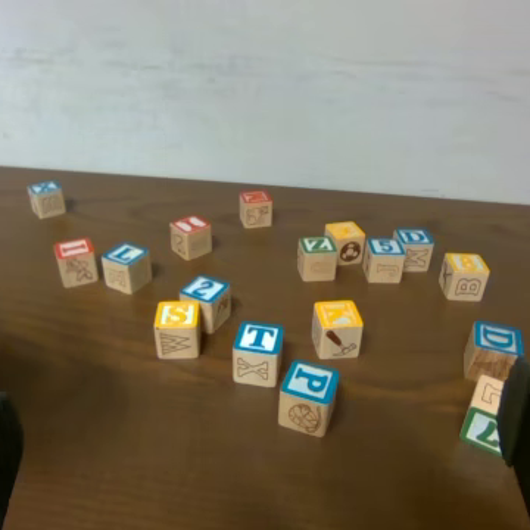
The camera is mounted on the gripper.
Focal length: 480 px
1. In the camera image, if the gripper moves a little to the right, is it moving away from or toward the yellow block at (178, 314)?
Away from.
2. If a conveyor moved the paler cube at (339, 323) sideways until it reached the gripper, would it carry the paler cube at (339, 323) left or right in the camera image?
Left.
3. If I want to set a napkin beside the yellow block at (178, 314) on the side away from the paler cube at (339, 323), which side of the yellow block at (178, 314) is that in the image, right or left?
Left.
